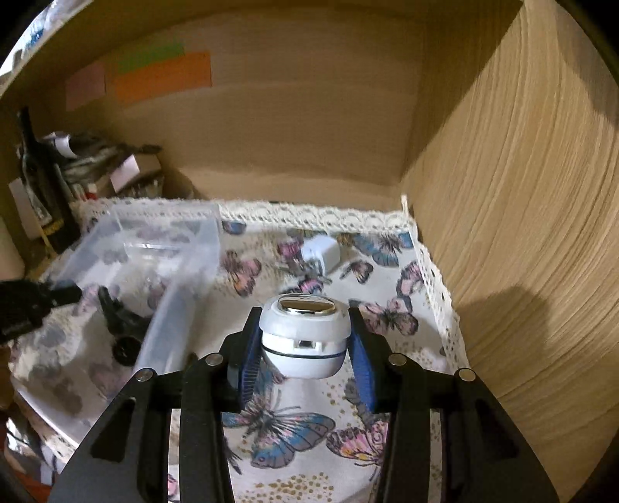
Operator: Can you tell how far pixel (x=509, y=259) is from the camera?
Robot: Around 5.1 inches
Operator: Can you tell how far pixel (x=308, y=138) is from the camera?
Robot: Around 13.5 inches
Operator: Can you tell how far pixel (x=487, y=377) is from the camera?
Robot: Around 5.2 inches
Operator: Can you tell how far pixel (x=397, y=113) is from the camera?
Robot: Around 11.7 inches
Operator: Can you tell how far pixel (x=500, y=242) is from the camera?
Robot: Around 5.6 inches
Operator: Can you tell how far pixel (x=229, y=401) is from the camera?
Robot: Around 2.4 inches
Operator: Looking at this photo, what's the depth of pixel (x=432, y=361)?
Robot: Around 7.6 inches
